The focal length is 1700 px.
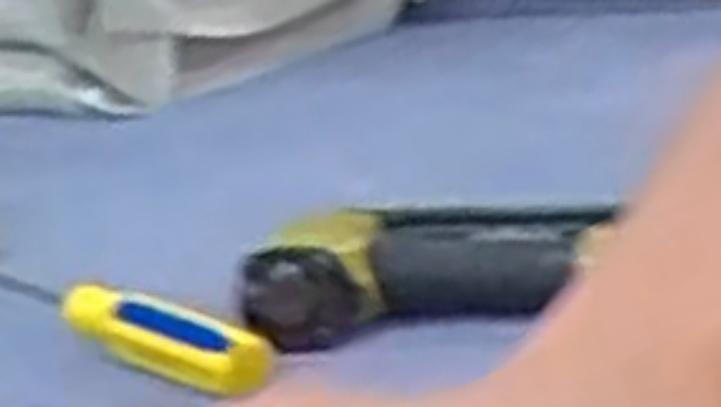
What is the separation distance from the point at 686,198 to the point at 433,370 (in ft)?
1.20

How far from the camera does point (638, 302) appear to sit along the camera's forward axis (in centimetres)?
31.3

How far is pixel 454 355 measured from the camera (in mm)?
719

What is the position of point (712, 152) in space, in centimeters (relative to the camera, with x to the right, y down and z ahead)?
(7.8, -1.1, 37.3)

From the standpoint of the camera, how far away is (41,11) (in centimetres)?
131.8

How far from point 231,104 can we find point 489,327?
0.66 metres

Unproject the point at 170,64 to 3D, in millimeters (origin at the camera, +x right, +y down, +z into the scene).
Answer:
(-149, -110, 1352)

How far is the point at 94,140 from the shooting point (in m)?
1.23

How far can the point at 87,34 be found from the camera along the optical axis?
4.259 ft

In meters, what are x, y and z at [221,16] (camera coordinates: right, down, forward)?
(-0.114, -0.155, 1.412)

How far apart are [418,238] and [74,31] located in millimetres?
603

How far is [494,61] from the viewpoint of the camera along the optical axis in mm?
1538

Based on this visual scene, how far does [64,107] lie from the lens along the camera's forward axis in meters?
1.30

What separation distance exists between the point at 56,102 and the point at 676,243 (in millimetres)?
1018

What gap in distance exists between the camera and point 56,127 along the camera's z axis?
4.157ft

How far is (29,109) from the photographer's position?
1321mm
